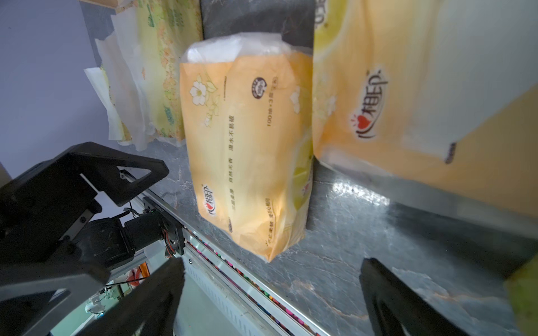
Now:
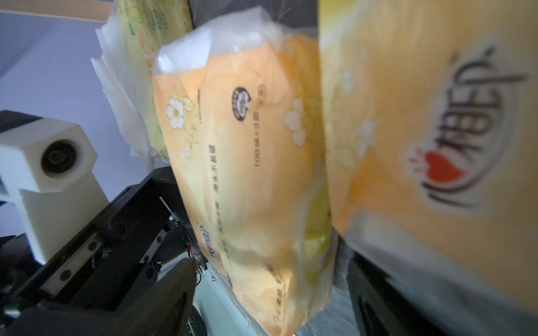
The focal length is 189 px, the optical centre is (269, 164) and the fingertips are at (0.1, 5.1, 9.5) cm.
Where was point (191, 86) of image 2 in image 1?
[216, 74]
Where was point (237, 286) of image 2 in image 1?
[236, 228]
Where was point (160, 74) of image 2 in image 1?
[188, 63]
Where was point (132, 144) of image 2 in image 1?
[126, 123]
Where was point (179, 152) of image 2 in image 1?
[199, 122]
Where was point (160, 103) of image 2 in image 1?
[185, 84]
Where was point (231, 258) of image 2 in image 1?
[236, 202]
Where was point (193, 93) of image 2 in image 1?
[218, 79]
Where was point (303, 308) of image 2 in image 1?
[289, 228]
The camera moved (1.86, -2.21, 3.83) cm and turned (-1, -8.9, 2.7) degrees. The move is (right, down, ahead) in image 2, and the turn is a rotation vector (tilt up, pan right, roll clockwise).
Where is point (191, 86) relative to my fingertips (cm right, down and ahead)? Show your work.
Same point in image 1: (216, 74)
Lens distortion: small
With the camera's turn undone = (216, 74) rotated by (1, 8.9, -2.7) degrees = (242, 75)
Parallax in x = 242 - 191 = 51 px
Pixels from centre = 242 - 269 = -27 px
Depth = (focal length * move right - pixels from centre * move ahead) / parallax = (189 * 1.86 - (-27) * 3.83) / 51 = (351.54 - (-103.41)) / 51 = 454.95 / 51 = 8.9 cm
Right of the camera ~ -3.7 cm
Down from the camera ~ -3.4 cm
From the fingertips = (right, down, depth) - fingertips = (-3.7, -3.4, 8.9) - (0.1, 5.1, 9.5) = (-3.8, -8.5, -0.6) cm
Would the fingertips close on that exact spot? no
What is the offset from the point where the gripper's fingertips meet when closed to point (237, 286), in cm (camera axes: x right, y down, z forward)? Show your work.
Same point in image 1: (236, 228)
Lens distortion: small
With the camera's turn undone = (236, 228) rotated by (1, 8.9, -2.7) degrees = (269, 224)
Parallax in y = 224 - 286 = -62 px
Pixels from centre = 224 - 164 = 60 px
Depth = (focal length * move down - pixels from centre * move ahead) / parallax = (189 * (-2.21) - 60 * 3.83) / (-62) = (-417.69 - 229.8) / (-62) = -647.49 / (-62) = 10.4 cm
Right of the camera ~ -1.8 cm
Down from the camera ~ 6.3 cm
From the fingertips = (right, down, depth) - fingertips = (-1.8, 6.3, 10.4) - (0.1, 5.1, 9.5) = (-1.9, 1.2, 0.9) cm
Would the fingertips close on that exact spot? maybe
